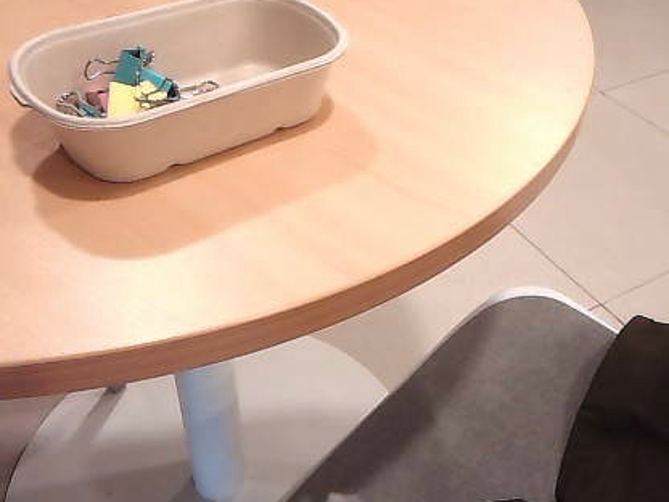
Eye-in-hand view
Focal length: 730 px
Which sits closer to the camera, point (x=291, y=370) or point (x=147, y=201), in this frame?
Point (x=147, y=201)
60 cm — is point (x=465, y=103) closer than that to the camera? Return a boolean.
True
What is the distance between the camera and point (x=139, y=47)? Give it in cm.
43.7 cm
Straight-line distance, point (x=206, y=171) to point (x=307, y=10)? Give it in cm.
13.4 cm
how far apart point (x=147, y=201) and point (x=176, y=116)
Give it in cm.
5.1 cm
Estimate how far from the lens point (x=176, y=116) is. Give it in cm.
38.7 cm
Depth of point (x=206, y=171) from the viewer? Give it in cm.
42.8 cm
